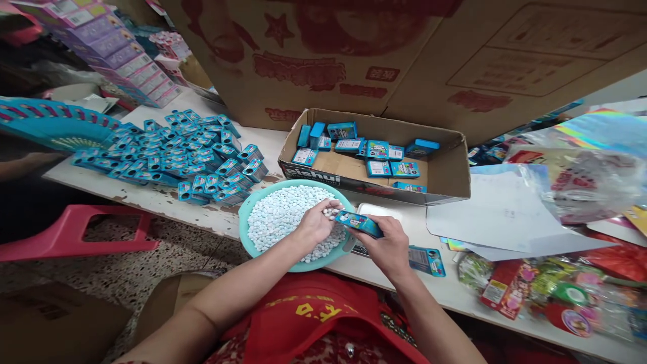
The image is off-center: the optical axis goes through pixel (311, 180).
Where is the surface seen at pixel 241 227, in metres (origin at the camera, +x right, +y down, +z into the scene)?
(-0.184, 0.163, 0.420)

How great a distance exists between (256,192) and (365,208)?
349 mm

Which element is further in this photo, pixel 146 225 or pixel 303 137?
pixel 146 225

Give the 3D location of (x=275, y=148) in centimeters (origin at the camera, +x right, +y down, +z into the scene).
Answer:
(-15.7, -18.6, 69.1)

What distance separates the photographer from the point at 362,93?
45.2 centimetres

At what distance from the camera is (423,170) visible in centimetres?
60.6

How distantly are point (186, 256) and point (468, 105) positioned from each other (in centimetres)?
169.1

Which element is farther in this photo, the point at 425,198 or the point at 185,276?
the point at 185,276

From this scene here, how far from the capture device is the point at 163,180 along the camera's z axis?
50.0 centimetres

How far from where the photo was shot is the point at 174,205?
0.55 meters

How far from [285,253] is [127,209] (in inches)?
59.39

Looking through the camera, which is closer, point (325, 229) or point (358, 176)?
point (325, 229)

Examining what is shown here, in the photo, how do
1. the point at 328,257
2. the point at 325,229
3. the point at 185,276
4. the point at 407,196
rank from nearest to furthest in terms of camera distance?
the point at 325,229 < the point at 328,257 < the point at 407,196 < the point at 185,276

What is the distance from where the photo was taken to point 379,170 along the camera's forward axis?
58.1cm

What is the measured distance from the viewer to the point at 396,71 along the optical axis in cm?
37.7

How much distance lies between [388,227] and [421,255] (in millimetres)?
276

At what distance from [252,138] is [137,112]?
1.672 ft

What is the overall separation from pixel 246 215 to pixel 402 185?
52.0cm

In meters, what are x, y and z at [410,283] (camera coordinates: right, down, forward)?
(0.150, 0.206, 0.241)

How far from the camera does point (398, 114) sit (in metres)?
0.51

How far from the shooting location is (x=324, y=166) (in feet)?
2.01

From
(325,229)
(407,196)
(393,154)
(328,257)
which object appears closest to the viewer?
(325,229)

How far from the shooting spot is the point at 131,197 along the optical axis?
1.818 ft
